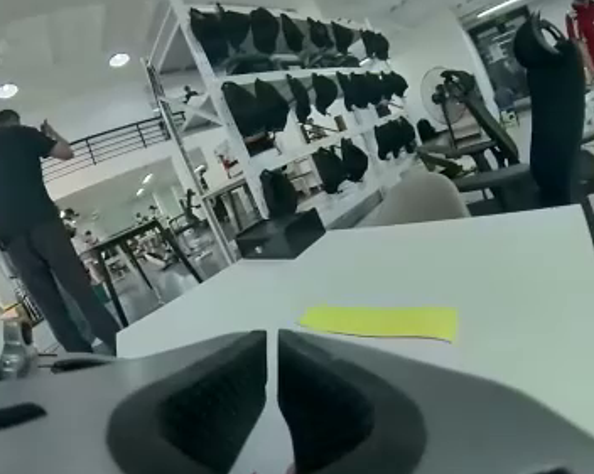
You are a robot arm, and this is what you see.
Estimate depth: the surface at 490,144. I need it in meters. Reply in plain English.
The z-distance from the camera to the surface at 490,144 is 0.99 metres.
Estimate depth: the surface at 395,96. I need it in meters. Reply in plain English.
The z-distance from the camera to the surface at 395,96 is 1.92 metres.
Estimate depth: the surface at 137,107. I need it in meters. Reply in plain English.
The z-distance from the camera to the surface at 137,107 is 4.89 metres.
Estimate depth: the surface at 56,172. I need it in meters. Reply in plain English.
The z-distance from the camera to the surface at 56,172 is 3.78 metres.
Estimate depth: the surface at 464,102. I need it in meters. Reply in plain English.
The z-distance from the camera to the surface at 464,102 is 1.00 metres.
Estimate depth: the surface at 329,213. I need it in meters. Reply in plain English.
The z-distance from the camera to the surface at 329,213 is 1.32 metres.
